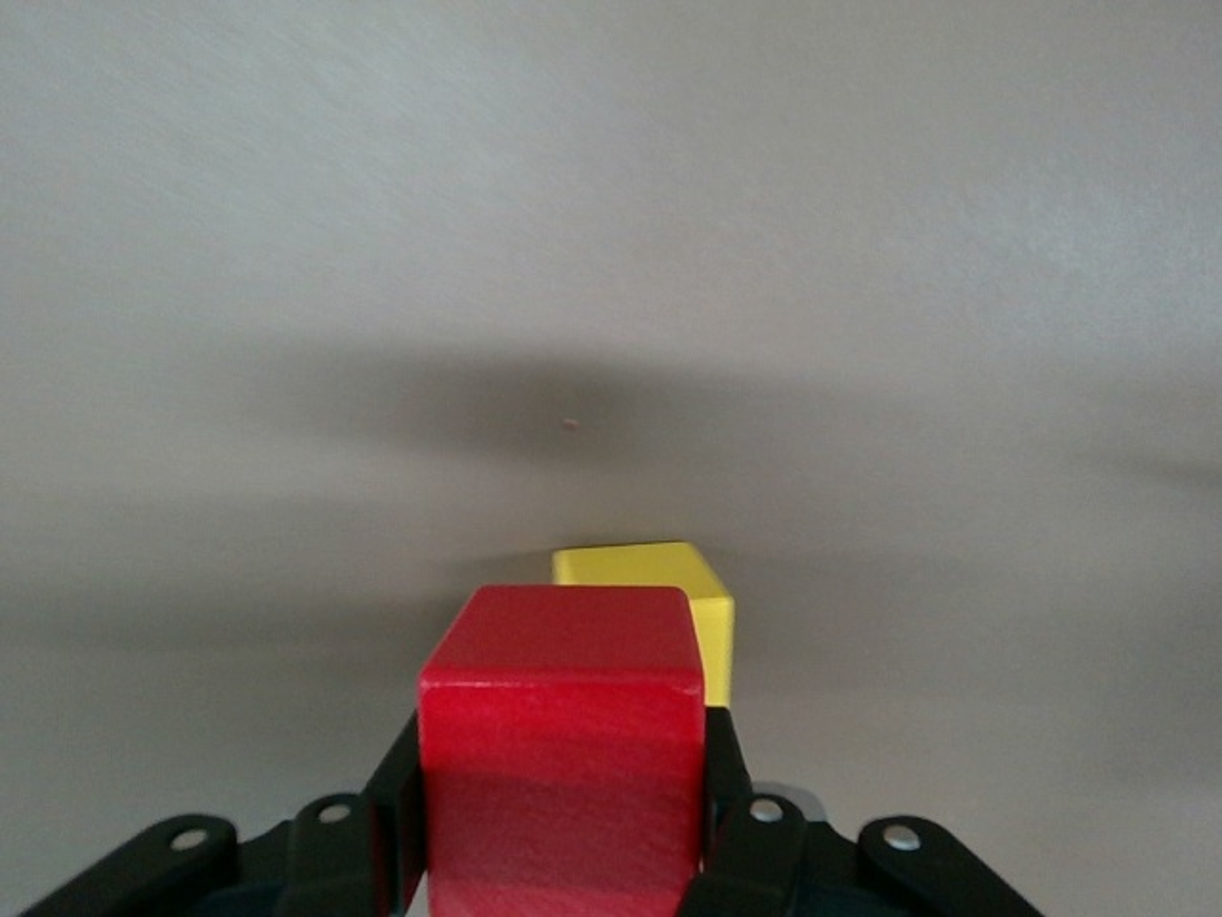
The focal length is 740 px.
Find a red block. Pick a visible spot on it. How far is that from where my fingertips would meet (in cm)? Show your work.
Where the fingertips would meet: at (570, 746), depth ≈ 16.4 cm
Red block: at (562, 692), depth ≈ 12.6 cm
Ahead = object depth - fingertip depth = 12.6 - 16.4 = -3.8 cm
Right of the fingertips ≈ 0.1 cm
Down from the fingertips ≈ -2.4 cm
Total distance = √(ahead² + right² + down²) = √((-3.8)² + 0.1² + (-2.4)²) = 4.5 cm
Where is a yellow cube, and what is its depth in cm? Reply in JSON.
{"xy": [669, 562], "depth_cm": 25.2}
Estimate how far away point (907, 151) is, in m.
0.247
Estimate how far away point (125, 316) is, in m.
0.218
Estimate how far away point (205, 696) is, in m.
0.256
